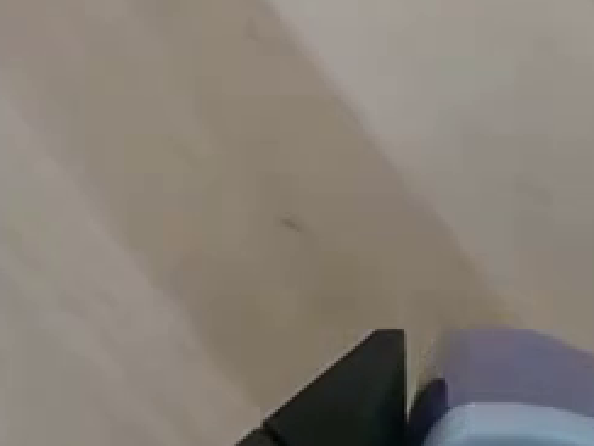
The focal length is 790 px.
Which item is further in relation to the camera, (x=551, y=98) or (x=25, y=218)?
(x=25, y=218)

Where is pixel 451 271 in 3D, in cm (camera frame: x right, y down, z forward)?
(2.8, 0.9, 13.9)

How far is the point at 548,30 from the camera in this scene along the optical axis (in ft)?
0.443

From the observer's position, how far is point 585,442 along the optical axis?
2.88 inches

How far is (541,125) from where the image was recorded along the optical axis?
0.135 meters

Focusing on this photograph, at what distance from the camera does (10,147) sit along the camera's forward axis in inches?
6.19

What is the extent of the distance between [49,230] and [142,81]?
32mm

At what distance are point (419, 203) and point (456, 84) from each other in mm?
22

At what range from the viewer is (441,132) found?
139mm

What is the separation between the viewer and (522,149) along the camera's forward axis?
0.447ft

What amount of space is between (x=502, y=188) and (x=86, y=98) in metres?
0.078

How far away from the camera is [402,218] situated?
0.462ft

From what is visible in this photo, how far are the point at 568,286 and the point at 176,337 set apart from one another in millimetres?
72

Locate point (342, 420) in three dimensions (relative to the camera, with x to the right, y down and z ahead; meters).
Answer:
(0.005, 0.019, 0.076)

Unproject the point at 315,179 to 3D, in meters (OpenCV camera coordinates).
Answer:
(0.004, -0.008, 0.144)

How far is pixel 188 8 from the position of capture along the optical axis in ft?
0.491

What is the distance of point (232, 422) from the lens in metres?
0.148

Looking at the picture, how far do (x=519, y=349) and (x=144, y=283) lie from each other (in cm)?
7.9

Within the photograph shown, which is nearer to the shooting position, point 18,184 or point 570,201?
point 570,201

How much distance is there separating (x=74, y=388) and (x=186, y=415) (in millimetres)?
22
